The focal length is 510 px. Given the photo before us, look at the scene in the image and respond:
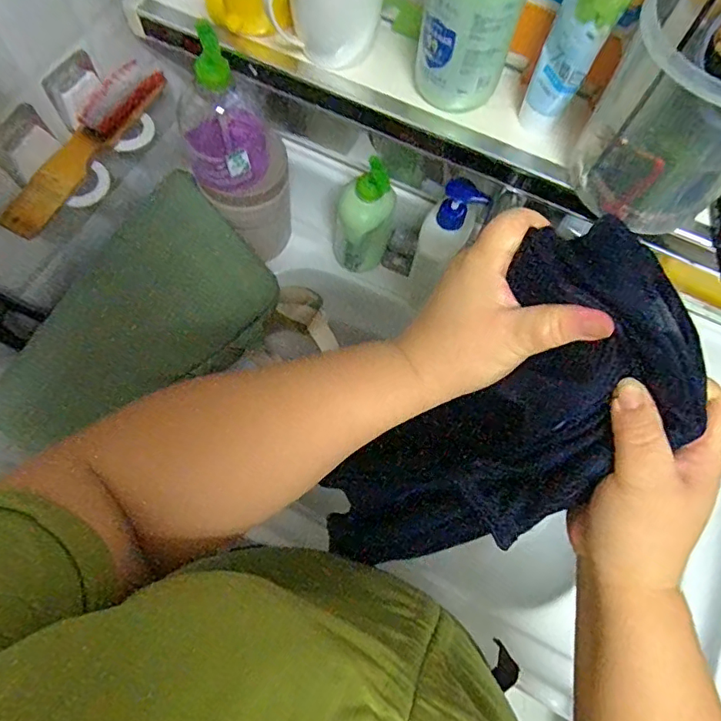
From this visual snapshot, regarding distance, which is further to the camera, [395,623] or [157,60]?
[157,60]

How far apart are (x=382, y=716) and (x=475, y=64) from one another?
1.409 feet

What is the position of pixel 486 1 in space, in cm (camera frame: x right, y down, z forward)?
(8.7, -24.8, 35.0)

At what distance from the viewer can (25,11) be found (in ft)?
1.348

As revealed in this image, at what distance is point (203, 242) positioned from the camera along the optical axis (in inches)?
23.01

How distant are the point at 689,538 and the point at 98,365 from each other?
506 millimetres

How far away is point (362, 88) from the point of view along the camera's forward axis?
473mm

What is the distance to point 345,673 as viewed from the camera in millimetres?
239

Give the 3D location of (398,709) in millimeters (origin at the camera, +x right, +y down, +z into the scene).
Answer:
(18, 165, 242)

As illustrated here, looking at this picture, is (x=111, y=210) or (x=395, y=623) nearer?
(x=395, y=623)

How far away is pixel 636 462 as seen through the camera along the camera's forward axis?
10.48 inches

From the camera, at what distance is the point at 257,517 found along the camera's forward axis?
0.298m

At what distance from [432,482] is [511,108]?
0.324m

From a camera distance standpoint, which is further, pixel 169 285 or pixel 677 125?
pixel 169 285

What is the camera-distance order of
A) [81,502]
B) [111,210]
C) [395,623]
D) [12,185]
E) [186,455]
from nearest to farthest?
[81,502], [186,455], [395,623], [12,185], [111,210]

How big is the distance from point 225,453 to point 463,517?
6.64 inches

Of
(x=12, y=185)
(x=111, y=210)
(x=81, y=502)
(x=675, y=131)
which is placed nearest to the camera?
(x=81, y=502)

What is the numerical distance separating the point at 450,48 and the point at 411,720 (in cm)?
43.0

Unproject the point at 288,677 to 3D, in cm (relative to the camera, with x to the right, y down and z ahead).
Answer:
(-3.0, 13.4, 21.6)

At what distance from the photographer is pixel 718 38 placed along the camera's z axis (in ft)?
0.934

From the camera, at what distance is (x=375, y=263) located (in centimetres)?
68.4

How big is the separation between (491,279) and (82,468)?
24.2 centimetres

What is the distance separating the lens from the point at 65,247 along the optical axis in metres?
0.564
